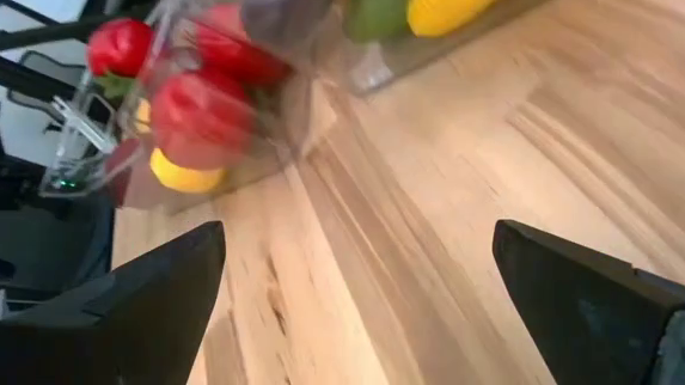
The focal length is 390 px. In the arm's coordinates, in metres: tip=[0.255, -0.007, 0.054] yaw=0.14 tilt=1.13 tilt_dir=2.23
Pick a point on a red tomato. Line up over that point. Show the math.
Red tomato: pixel (122, 38)
Spot straight below the gripper: (480, 281)
Gap right in the picture ~ -0.220 m
Gap up in the picture ~ 0.229 m
Picture right, in the arm's axes = (cos(yaw), sin(yaw)) = (cos(0.14), sin(0.14)) = (0.990, 0.140)
Picture up, in the arm's axes = (-sin(yaw), cos(yaw)) = (-0.140, 0.990)
Move = gap right * picture right + gap up * picture up = -0.220 * (0.990, 0.140) + 0.229 * (-0.140, 0.990) = (-0.250, 0.196) m
Target = tip + move = (0.255, -0.007) + (-0.250, 0.196) = (0.005, 0.189) m
Distance to move = sqrt((-0.250)**2 + 0.196**2) = 0.318 m
Lined up before moving (within 0.02 m)? 0.318 >= 0.02, so no
